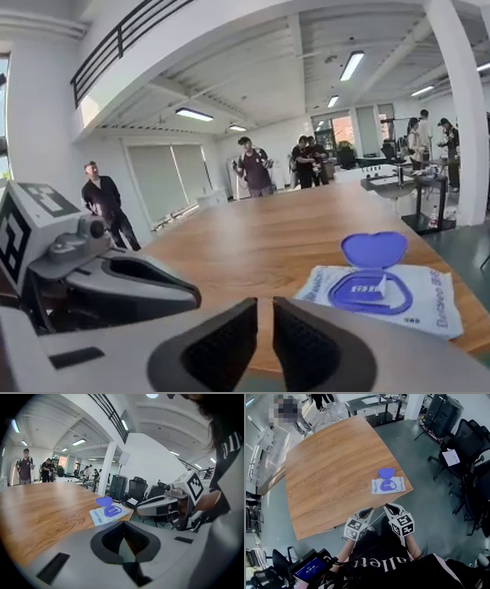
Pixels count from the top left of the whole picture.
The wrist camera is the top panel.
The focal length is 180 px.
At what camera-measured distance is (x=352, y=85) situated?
3770 mm

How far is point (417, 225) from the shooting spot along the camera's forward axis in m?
1.379

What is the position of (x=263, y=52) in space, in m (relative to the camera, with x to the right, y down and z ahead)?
(0.224, -2.181, 2.278)

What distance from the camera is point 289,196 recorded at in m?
0.959

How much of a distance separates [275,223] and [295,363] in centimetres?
54.8

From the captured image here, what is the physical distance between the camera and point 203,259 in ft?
1.595

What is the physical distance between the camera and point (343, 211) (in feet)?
1.761

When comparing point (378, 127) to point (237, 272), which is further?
point (378, 127)

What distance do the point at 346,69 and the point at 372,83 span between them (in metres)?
1.673

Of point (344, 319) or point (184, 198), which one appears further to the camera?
point (184, 198)

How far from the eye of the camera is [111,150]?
3404 millimetres

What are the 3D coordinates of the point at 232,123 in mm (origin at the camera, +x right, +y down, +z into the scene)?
(-384, -2175, 5122)

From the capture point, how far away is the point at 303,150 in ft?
11.224

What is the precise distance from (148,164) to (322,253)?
15.894 ft

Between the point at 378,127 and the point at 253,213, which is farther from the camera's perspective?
the point at 378,127

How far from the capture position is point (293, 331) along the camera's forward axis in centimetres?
7.4

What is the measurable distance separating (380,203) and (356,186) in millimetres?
313

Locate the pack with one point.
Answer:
[428,298]
